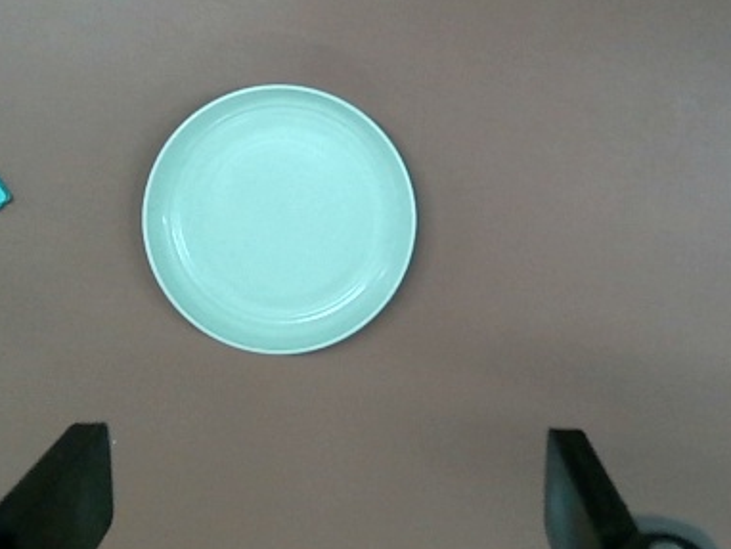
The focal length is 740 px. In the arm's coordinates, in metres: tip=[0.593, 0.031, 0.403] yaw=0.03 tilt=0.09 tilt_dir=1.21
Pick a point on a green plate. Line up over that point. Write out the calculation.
Green plate: pixel (280, 219)
Going straight down, the gripper lands at: (346, 236)
Gap right in the picture ≈ -0.051 m
Gap up in the picture ≈ 0.015 m
Picture right, in the arm's axes = (cos(yaw), sin(yaw)) = (cos(0.03), sin(0.03)) = (1.000, 0.030)
Picture up, in the arm's axes = (-sin(yaw), cos(yaw)) = (-0.030, 1.000)
Move = gap right × picture right + gap up × picture up = -0.051 × (1.000, 0.030) + 0.015 × (-0.030, 1.000) = (-0.051, 0.013) m
New position = tip + move = (0.593, 0.031) + (-0.051, 0.013) = (0.542, 0.044) m
Length of the move = √((-0.051)² + 0.013²) = 0.053 m
Lined up before the move (within 0.02 m)? 0.053 ≥ 0.02, so no
